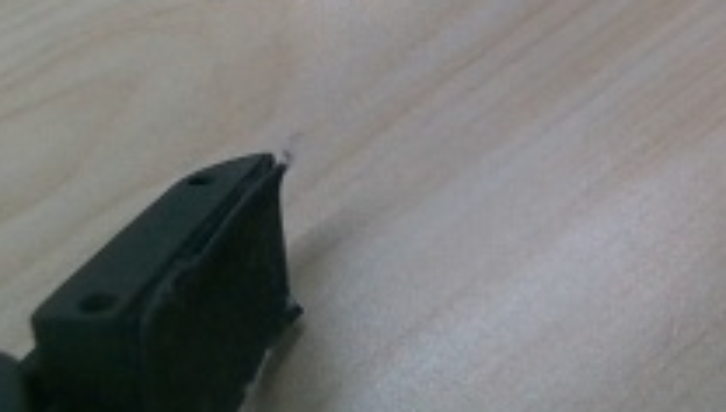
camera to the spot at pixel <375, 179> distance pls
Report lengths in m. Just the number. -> 0.115
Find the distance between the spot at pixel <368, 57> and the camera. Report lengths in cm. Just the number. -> 12.4
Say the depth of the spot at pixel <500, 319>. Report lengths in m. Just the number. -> 0.103
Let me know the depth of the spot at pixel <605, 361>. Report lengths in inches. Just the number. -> 3.9
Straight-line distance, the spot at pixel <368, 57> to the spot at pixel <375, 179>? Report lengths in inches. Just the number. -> 0.9
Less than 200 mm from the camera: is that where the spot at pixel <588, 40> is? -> yes
